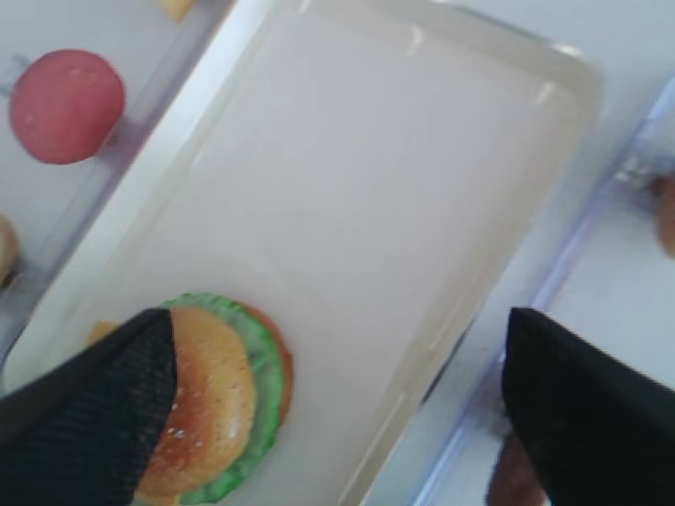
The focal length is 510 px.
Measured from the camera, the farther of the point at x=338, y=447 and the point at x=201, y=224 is the point at x=201, y=224.
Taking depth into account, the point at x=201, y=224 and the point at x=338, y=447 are 175 millimetres apart.
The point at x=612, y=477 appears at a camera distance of 79 millimetres.
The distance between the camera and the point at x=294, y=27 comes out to 375 millimetres.
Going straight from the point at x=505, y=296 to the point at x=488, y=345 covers 30 millimetres.
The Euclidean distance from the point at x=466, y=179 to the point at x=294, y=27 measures 169 millimetres.
